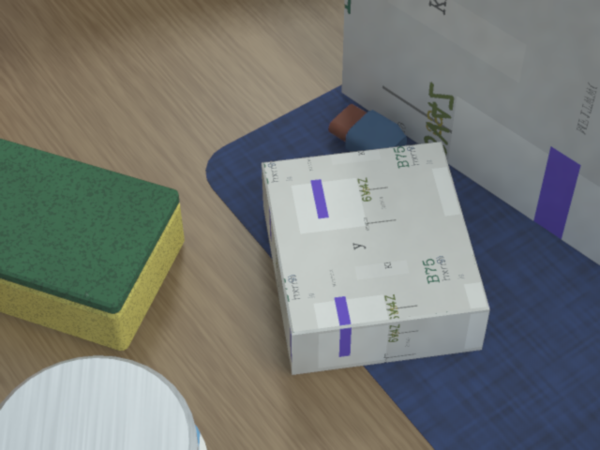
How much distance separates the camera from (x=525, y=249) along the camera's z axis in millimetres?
494

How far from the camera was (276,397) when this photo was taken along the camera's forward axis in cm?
45.6

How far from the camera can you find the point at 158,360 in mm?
465

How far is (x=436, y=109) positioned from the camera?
19.79 inches

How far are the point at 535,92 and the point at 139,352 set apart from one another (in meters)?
0.170

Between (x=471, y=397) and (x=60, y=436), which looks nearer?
(x=60, y=436)

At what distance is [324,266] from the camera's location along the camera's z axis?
455 millimetres

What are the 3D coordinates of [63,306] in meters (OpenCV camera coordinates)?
(-0.084, 0.029, 0.455)

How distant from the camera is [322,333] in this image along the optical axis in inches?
17.36

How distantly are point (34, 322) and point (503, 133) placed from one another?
188mm

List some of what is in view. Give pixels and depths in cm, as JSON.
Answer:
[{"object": "box", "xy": [371, 258], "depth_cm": 45.8}]

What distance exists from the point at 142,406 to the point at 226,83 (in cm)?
23.7

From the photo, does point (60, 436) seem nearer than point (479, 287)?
Yes

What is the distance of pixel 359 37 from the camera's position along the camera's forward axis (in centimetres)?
51.0

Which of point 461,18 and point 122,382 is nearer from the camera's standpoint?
point 122,382

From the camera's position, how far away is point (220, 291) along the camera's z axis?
48.4cm

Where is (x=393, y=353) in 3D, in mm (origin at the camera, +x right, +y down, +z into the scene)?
(33, 46, 459)

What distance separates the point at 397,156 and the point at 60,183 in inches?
4.97
